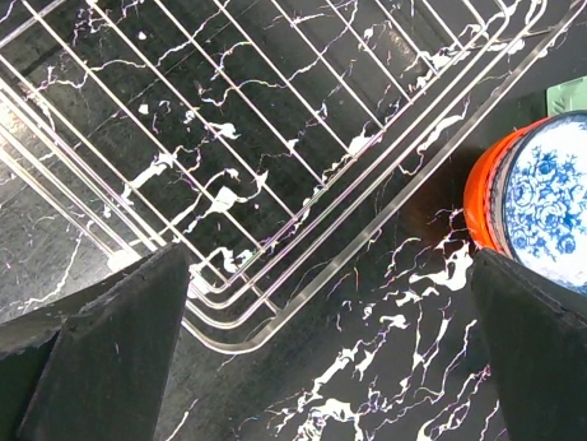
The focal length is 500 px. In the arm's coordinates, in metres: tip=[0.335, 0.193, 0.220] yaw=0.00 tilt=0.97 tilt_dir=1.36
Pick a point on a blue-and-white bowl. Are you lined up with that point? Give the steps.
Blue-and-white bowl: pixel (576, 185)
Spot straight below the gripper: (241, 242)
Offset right in the picture ≈ 0.233 m
Offset up in the picture ≈ 0.039 m
Picture right, in the arm's axes = (cos(yaw), sin(yaw)) = (cos(0.00), sin(0.00)) = (1.000, 0.000)
Picture up, in the arm's axes = (-sin(yaw), cos(yaw)) = (0.000, 1.000)
Move = offset right × picture right + offset up × picture up = 0.233 × (1.000, 0.000) + 0.039 × (0.000, 1.000) = (0.233, 0.039) m
Goal = tip + move = (0.335, 0.193) + (0.233, 0.039) = (0.568, 0.232) m
Length of the move = √(0.233² + 0.039²) = 0.236 m
Lined up (within 0.02 m)? 0.236 ≥ 0.02, so no
